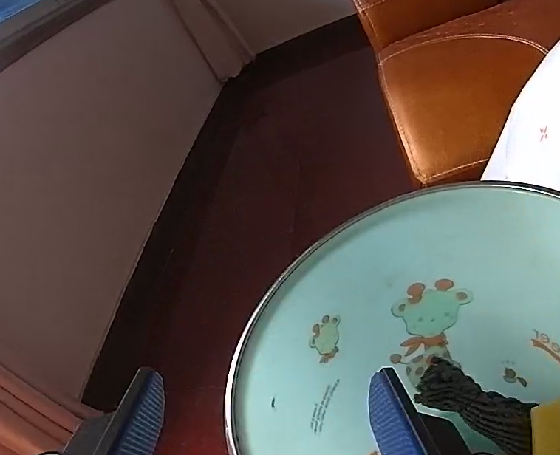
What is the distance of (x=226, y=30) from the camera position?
238.9 centimetres

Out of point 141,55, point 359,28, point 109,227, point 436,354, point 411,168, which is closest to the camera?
point 436,354

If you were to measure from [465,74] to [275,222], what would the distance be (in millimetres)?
829

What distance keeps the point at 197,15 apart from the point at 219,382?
1963mm

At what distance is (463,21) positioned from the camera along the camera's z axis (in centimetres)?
98.3

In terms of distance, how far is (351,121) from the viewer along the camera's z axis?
176.7cm

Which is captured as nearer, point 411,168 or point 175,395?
point 411,168

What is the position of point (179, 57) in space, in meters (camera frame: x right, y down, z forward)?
(-0.491, -0.855, 2.140)

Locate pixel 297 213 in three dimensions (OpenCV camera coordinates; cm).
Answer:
(5.6, -4.7, 147.4)

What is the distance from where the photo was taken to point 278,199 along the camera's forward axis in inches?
63.02

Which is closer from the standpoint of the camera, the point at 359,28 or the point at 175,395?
the point at 175,395

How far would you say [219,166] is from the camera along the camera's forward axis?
2.028 meters

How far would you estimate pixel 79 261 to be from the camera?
121.4cm

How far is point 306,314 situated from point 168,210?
1.468 m

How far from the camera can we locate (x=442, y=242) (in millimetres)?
280

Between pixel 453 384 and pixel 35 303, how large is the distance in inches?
40.68

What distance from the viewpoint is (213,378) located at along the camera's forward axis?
1.085 metres
